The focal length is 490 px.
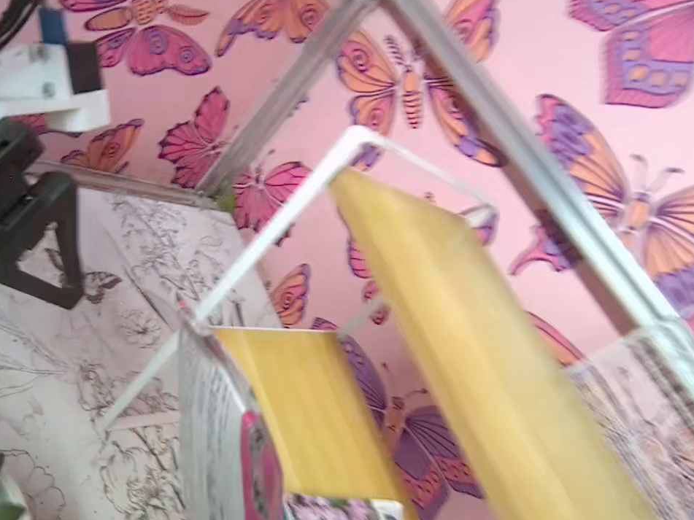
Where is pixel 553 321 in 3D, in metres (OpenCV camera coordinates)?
(0.225, 0.069, 0.594)

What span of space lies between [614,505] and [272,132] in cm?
66.6

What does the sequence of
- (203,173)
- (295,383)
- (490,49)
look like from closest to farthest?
(295,383) → (490,49) → (203,173)

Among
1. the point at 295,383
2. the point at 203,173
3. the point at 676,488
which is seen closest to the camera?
the point at 295,383

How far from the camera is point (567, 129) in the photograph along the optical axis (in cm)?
60.3

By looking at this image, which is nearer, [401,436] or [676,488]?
[676,488]

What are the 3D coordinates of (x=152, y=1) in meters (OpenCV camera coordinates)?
(-0.227, -0.275, 0.574)

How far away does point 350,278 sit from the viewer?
730 mm

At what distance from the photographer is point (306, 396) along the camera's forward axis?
0.429 metres

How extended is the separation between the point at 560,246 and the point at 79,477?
54.5cm

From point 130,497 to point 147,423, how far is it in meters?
0.077

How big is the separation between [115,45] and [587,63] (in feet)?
1.730

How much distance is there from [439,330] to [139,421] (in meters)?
0.347

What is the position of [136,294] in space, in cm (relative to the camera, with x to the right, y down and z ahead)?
(-25.8, 3.9, 56.4)

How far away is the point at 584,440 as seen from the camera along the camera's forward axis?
33.4 cm

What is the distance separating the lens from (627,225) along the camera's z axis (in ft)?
1.860

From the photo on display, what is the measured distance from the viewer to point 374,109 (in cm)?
73.0

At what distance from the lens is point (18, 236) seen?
216 millimetres

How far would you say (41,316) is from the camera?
0.453 meters

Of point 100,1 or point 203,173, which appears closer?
point 100,1

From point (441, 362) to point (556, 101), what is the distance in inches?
17.66

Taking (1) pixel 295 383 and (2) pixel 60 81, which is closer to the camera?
(2) pixel 60 81

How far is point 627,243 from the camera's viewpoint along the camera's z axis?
22.25 inches
